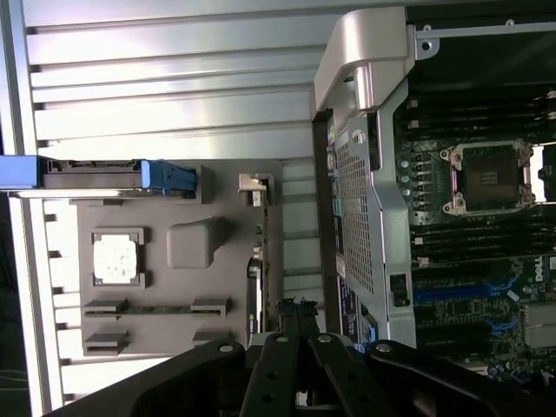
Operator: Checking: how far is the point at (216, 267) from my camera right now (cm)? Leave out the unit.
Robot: 37
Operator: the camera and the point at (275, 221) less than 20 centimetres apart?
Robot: Nope.
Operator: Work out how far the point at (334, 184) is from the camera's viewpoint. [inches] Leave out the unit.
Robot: 13
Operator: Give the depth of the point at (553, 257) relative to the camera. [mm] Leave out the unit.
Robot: 358
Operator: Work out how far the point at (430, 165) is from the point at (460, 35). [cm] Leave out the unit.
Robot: 17
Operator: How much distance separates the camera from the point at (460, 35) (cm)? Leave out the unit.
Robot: 20
